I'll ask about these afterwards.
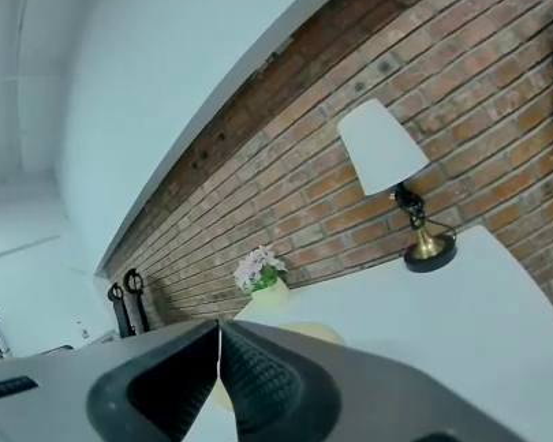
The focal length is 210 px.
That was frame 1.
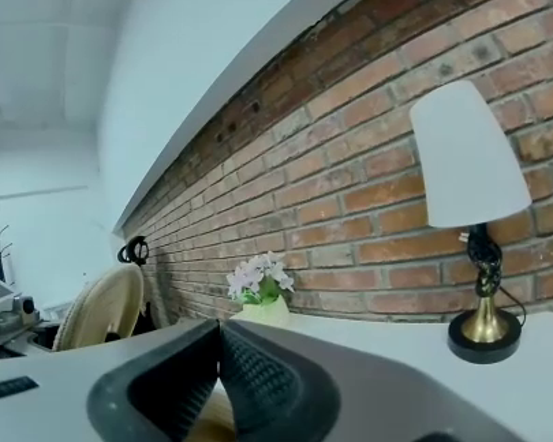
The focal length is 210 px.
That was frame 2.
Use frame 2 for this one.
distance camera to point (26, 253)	1279 millimetres
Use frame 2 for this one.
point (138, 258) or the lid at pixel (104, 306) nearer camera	the lid at pixel (104, 306)
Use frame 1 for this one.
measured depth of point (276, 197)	719 millimetres
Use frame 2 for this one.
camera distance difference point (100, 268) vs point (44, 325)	1858 millimetres
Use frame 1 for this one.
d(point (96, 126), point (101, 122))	115 millimetres
